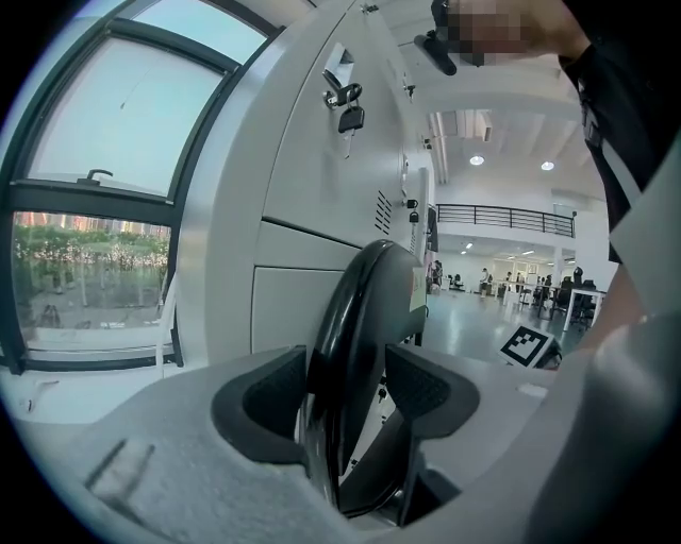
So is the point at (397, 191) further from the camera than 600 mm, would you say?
nope
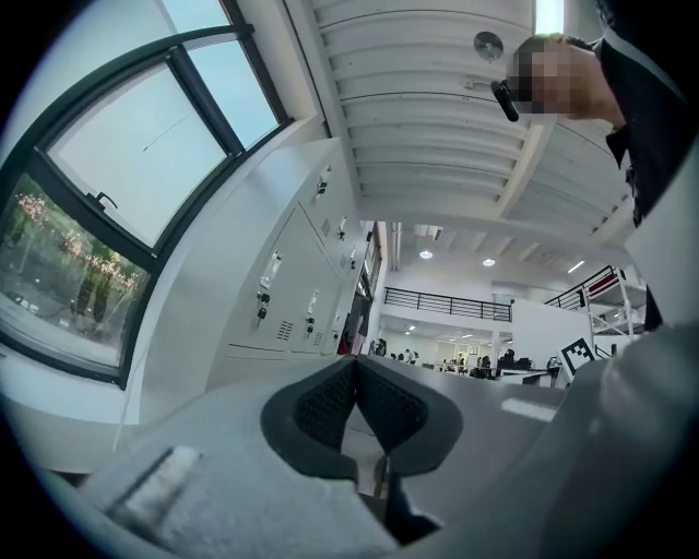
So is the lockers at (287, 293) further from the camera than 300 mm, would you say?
yep
